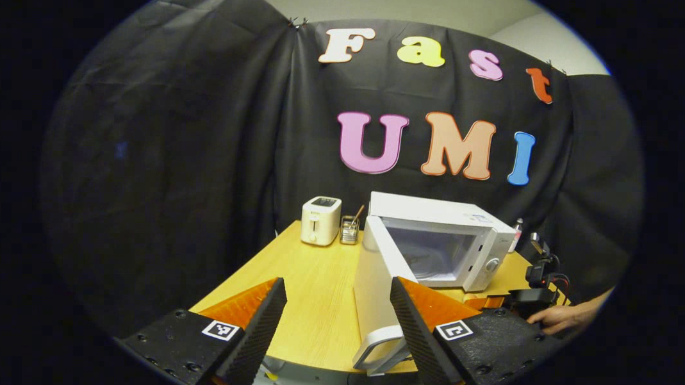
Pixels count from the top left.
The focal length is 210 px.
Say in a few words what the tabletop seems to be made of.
Light-coloured wood or wood laminate
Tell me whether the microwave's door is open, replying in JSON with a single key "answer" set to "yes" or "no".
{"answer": "yes"}
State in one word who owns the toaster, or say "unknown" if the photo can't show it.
Unknown
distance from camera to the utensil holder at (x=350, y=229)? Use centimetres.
72.2 centimetres.
